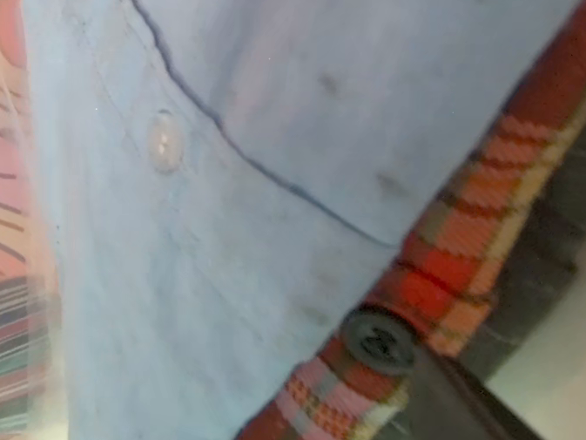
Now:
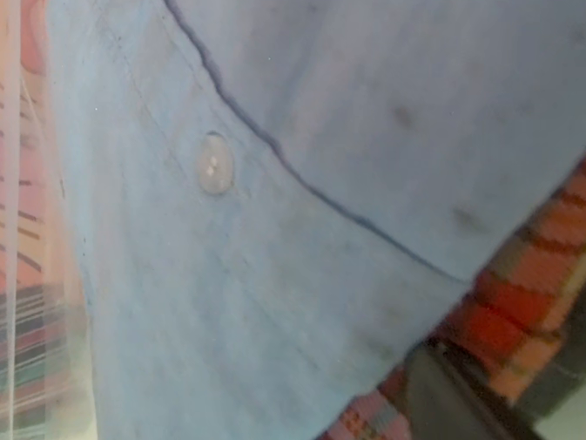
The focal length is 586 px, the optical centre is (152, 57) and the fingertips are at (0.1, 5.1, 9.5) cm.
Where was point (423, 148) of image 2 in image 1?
[348, 115]
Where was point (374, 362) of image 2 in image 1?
[312, 329]
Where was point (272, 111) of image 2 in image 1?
[216, 87]
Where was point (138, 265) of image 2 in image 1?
[99, 246]
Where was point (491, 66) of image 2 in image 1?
[406, 31]
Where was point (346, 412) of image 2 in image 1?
[290, 381]
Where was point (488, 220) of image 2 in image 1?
[408, 183]
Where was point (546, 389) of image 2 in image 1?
[480, 355]
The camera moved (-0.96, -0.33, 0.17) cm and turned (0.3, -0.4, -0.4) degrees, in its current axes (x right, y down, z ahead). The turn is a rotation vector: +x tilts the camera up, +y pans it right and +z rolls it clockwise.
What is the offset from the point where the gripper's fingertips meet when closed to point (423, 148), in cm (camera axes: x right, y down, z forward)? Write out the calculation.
In image 1: (348, 115)
Lens distortion: small
With the camera's turn undone = (348, 115) rotated by (-0.3, 0.4, 0.4) degrees = (352, 120)
Parallax in x = 352 - 423 = -71 px
Pixels from centre = 352 - 152 = 200 px
Depth = (focal length * move right - pixels from centre * move ahead) / parallax = (586 * (-0.96) - 200 * 0.17) / (-71) = (-562.56 - 34) / (-71) = -596.56 / (-71) = 8.4 cm
Right of the camera = (x - centre x) * depth / focal length = (423 - 152) * 8.4 / 586 = 3.9 cm
Down from the camera = (y - centre y) * depth / focal length = (148 - 57) * 8.4 / 586 = 1.3 cm
Offset = (right, down, depth) - fingertips = (3.9, 1.3, 8.4) - (0.1, 5.1, 9.5) = (3.8, -3.8, -1.1) cm
Between the fingers? no
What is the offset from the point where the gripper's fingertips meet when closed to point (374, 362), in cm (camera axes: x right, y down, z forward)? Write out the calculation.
In image 1: (312, 329)
Lens distortion: small
With the camera's turn undone = (312, 329) rotated by (-0.3, 0.4, 0.4) degrees = (315, 334)
Parallax in x = 315 - 374 = -59 px
Pixels from centre = 315 - 152 = 163 px
Depth = (focal length * move right - pixels from centre * move ahead) / parallax = (586 * (-0.96) - 163 * 0.17) / (-59) = (-562.56 - 27.71) / (-59) = -590.27 / (-59) = 10.0 cm
Right of the camera ≈ 3.8 cm
Down from the camera ≈ 4.9 cm
Offset = (right, down, depth) - fingertips = (3.8, 4.9, 10.0) - (0.1, 5.1, 9.5) = (3.7, -0.2, 0.5) cm
Between the fingers? maybe
